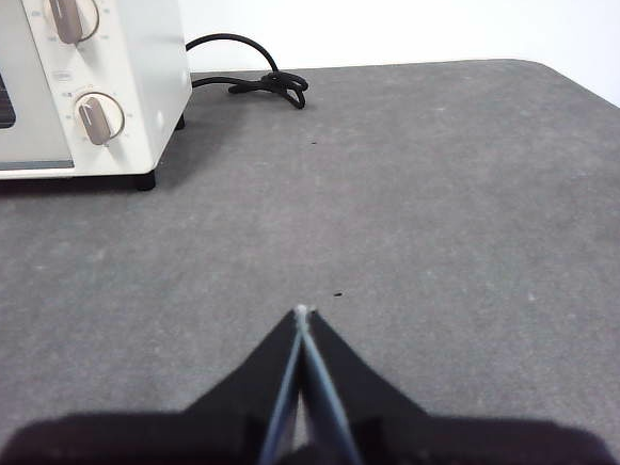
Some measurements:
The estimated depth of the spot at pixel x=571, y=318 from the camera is 29.8cm.
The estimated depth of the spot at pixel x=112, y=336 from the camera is 29.0cm.
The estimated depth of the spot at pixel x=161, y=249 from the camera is 36.4cm.
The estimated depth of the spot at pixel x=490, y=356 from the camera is 27.4cm.
